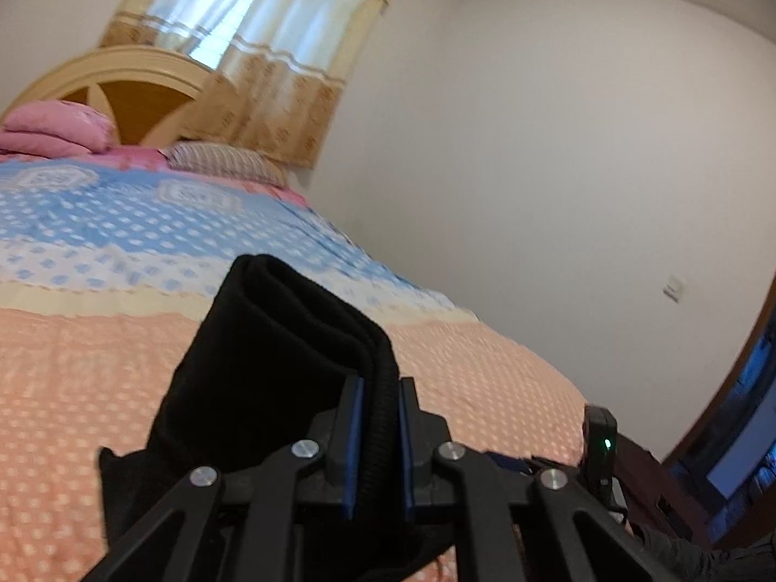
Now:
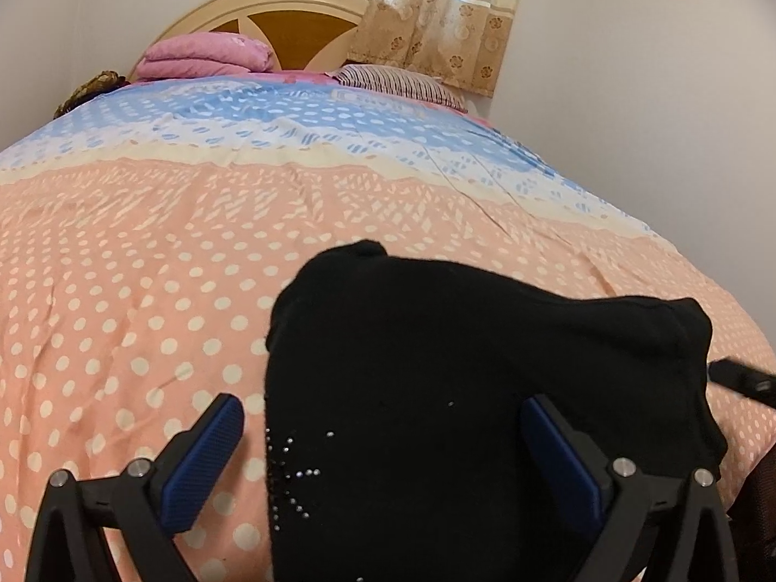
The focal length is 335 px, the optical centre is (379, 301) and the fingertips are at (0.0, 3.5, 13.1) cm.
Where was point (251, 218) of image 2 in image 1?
[101, 387]
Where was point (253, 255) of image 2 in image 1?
[112, 427]
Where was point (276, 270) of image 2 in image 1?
[130, 440]
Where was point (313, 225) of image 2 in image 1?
[144, 394]
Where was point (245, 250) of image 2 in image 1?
[106, 422]
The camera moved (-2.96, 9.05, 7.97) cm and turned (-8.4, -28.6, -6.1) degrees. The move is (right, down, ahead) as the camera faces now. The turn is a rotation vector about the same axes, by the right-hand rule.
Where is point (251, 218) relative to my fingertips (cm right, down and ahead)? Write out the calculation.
In image 1: (101, 387)
Lens distortion: too large to triangulate
Depth ≈ 26.5 cm
Right of the camera ≈ -11.0 cm
Down from the camera ≈ -7.1 cm
Offset = (right, down, depth) - fingertips = (-11.0, -7.1, 26.5) - (0.0, 3.5, 13.1) = (-11.0, -10.6, 13.4) cm
Would the fingertips close on that exact spot? no
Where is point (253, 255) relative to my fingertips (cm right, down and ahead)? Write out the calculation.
In image 1: (112, 427)
Lens distortion: too large to triangulate
Depth ≈ 22.5 cm
Right of the camera ≈ -9.0 cm
Down from the camera ≈ -3.2 cm
Offset = (right, down, depth) - fingertips = (-9.0, -3.2, 22.5) - (0.0, 3.5, 13.1) = (-9.0, -6.7, 9.4) cm
Would the fingertips close on that exact spot? no
